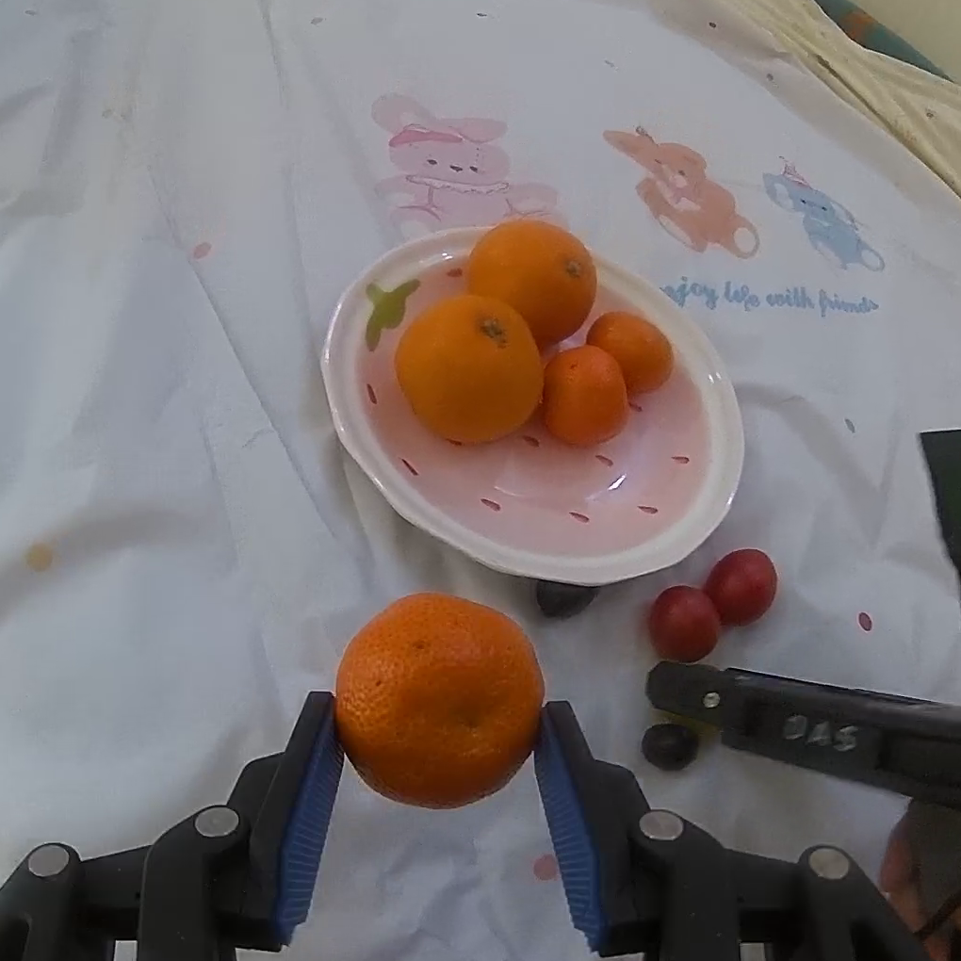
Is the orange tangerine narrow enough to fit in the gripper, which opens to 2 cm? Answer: no
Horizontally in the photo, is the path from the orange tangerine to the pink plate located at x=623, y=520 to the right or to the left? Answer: right
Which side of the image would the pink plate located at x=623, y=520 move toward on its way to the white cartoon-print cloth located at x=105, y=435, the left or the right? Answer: left
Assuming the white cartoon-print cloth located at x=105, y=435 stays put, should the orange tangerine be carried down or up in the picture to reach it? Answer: up
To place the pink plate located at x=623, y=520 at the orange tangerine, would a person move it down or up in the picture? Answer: down
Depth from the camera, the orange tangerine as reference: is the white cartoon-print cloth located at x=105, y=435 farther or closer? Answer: farther
